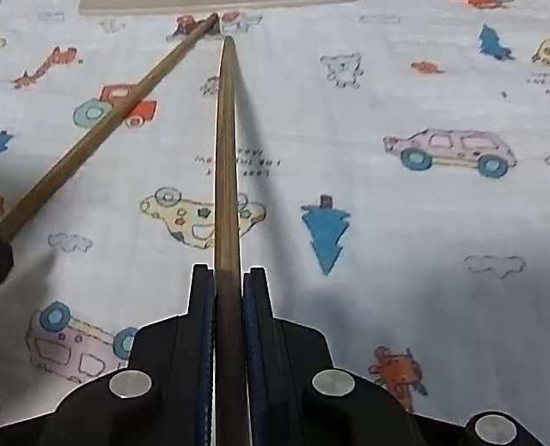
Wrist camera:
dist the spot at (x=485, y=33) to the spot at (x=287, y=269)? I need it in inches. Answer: 7.1 inches
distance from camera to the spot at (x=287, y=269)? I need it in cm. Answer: 18.6 centimetres
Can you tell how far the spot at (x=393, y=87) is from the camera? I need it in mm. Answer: 241 millimetres
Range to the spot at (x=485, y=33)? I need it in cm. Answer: 26.2 centimetres
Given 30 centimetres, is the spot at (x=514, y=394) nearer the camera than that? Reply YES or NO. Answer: YES
